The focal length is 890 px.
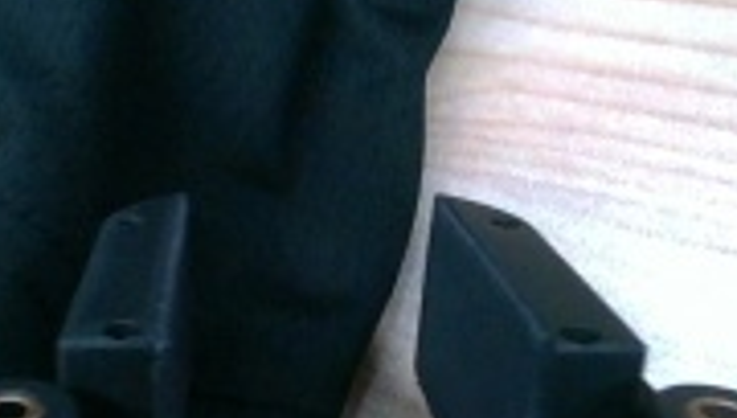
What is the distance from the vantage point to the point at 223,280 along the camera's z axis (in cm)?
10.5

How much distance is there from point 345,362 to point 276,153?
0.03 metres

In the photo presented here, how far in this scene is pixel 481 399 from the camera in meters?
0.09

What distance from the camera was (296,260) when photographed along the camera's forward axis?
0.11m

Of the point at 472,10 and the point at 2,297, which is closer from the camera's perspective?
the point at 2,297

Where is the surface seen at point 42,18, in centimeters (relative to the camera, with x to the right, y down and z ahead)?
(-3.9, -2.3, 10.4)

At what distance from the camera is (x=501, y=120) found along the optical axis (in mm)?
140

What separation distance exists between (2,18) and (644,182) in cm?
9.3

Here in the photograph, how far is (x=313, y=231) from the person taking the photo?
4.31 inches

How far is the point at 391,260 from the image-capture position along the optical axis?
10.8cm

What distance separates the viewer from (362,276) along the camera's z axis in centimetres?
10.6

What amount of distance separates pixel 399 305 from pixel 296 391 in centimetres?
1.7

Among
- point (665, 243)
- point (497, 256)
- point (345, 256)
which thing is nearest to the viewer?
point (497, 256)

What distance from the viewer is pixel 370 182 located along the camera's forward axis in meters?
0.11

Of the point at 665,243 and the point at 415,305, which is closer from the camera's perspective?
the point at 415,305

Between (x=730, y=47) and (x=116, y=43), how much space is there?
9.6 centimetres

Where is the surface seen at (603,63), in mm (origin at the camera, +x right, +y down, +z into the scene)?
(35, -22, 145)

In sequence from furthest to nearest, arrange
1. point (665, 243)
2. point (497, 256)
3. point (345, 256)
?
point (665, 243) → point (345, 256) → point (497, 256)

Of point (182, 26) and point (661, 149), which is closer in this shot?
point (182, 26)

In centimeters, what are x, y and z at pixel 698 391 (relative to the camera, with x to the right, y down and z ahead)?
(2.6, 1.5, 7.7)

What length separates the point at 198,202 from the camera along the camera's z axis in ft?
0.36

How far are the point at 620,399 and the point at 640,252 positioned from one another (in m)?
0.06
